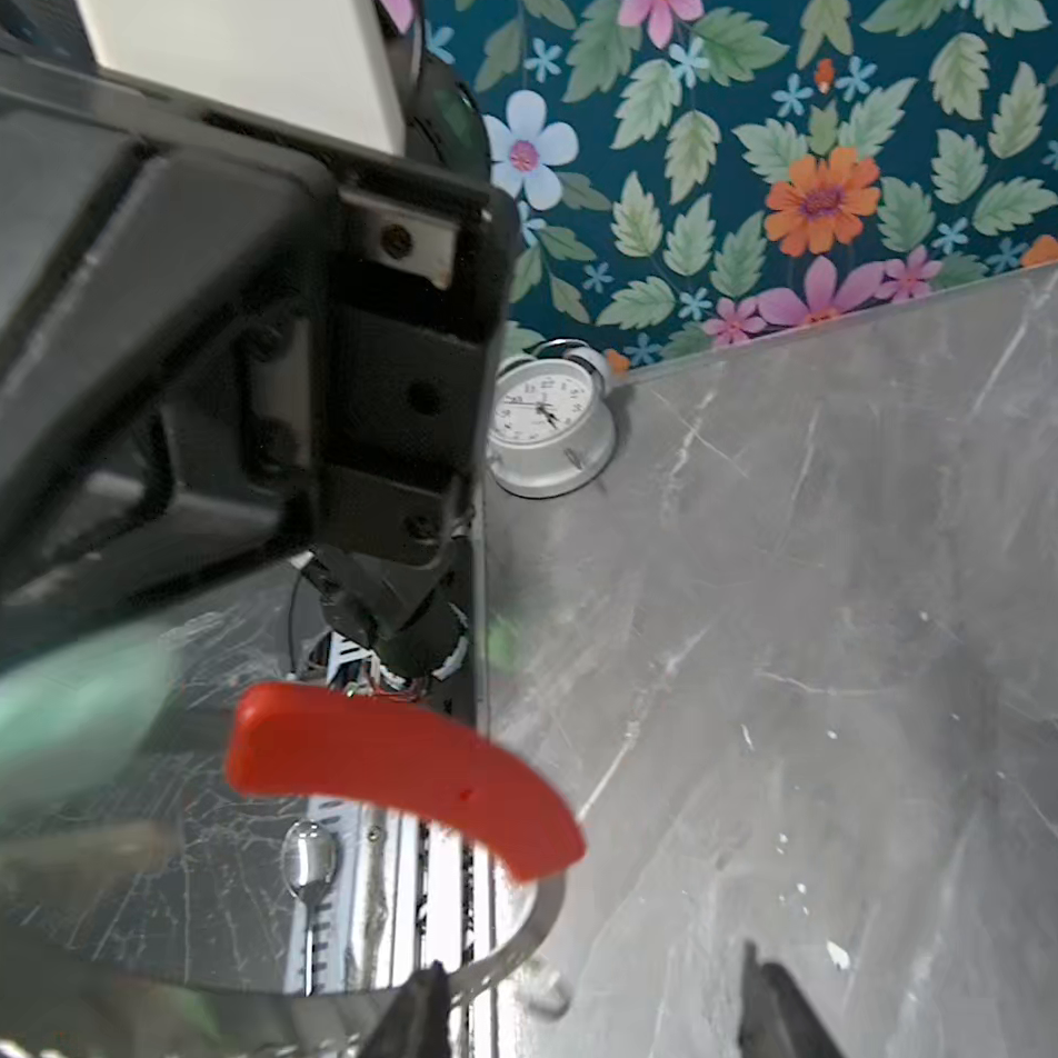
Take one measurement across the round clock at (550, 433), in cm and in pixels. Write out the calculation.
Actual size: about 13.1 cm
Edges: (538, 347), (559, 495)
Size in the image = sqrt((559 - 538)^2 + (495 - 347)^2) = 149 px
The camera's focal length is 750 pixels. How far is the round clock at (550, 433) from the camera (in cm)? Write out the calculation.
Depth = focal length * actual size / size in the image = 750 * 13.1 / 149 = 65.9 cm
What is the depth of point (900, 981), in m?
0.38
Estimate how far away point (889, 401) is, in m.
0.62
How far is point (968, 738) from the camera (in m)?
0.45
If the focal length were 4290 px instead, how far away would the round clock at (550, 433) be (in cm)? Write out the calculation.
Depth = focal length * actual size / size in the image = 4290 * 13.1 / 149 = 377.2 cm
